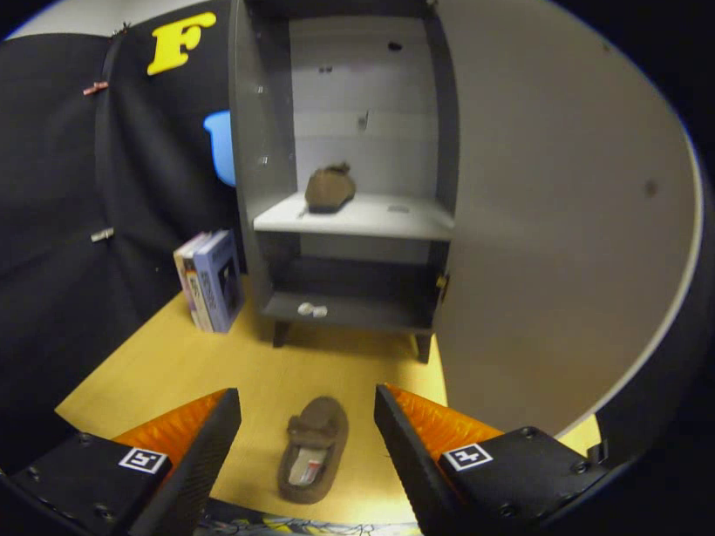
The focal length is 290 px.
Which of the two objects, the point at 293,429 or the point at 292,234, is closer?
the point at 293,429

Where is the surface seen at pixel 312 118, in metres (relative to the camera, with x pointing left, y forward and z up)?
(0.094, 0.609, 0.422)

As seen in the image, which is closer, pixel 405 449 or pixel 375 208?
pixel 405 449

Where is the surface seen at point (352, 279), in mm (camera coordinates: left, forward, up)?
(11, 678, -31)

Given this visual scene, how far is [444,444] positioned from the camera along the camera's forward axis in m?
0.082

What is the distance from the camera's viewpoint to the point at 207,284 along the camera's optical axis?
0.572 m

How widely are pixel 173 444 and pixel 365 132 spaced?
716 mm

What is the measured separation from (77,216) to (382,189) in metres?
0.984

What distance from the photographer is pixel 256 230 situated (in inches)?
18.98

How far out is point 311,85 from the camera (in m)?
0.564

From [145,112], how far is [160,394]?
0.996m

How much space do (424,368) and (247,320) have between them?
484 mm

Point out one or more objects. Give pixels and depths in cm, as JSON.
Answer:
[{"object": "open cabinet", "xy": [346, 165], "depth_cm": 65.1}]

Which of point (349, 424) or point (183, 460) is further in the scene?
point (349, 424)

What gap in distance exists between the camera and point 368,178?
0.675 metres

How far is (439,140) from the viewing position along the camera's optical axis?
0.606 metres

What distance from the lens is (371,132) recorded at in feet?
2.027

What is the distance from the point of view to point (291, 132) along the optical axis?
1.934 ft
